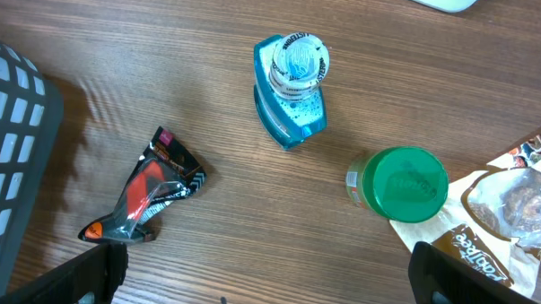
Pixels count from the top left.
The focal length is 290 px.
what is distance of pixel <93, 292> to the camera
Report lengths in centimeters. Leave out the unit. 8.1
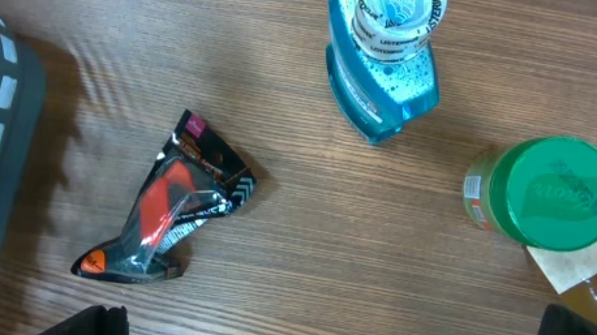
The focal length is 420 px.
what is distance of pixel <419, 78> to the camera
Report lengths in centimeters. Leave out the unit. 18.4
